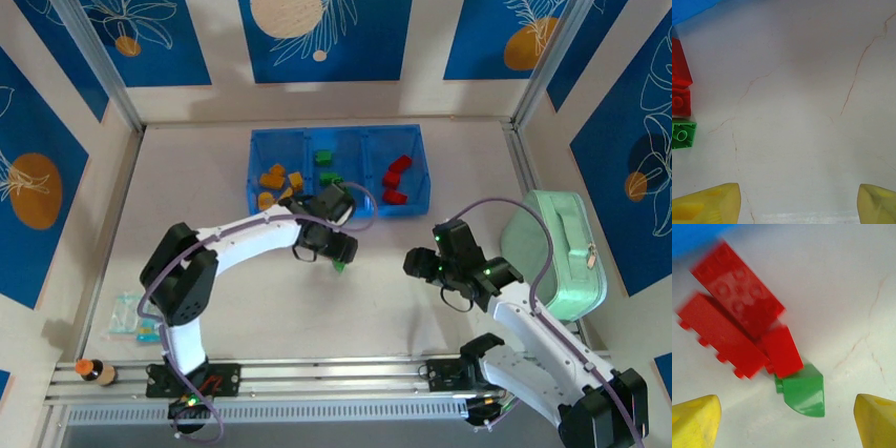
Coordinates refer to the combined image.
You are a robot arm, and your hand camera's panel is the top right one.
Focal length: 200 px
**Question:** left or right for the green brick seen at (676,133)
**Answer:** Left

**Question:** How far from the camera would you say the green brick seen at (676,133) is?
**Answer:** Approximately 225 mm

